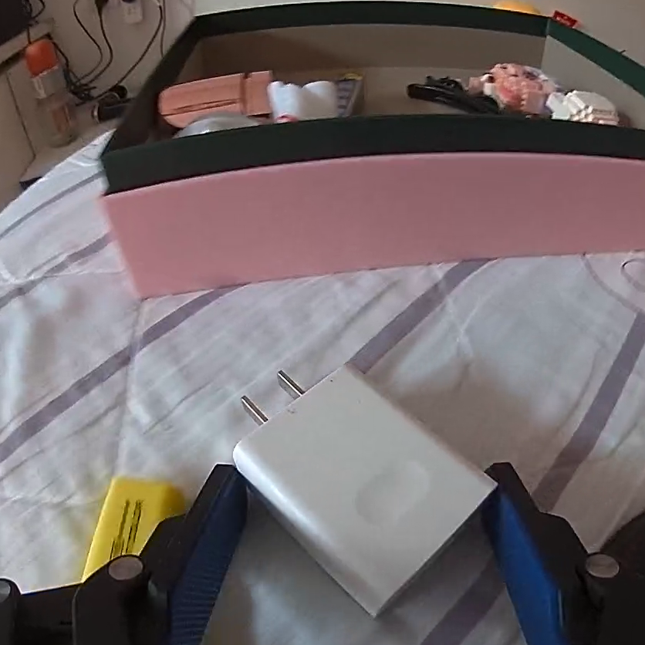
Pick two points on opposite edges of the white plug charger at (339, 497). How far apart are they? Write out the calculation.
Actual size ≈ 3.8 cm
Edges: (298, 541), (415, 419)
Size in pixels = sqrt((415 - 298)^2 + (541 - 419)^2) = 169 px
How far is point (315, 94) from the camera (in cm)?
15.7
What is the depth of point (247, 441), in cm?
10.6
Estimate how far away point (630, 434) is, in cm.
12.8
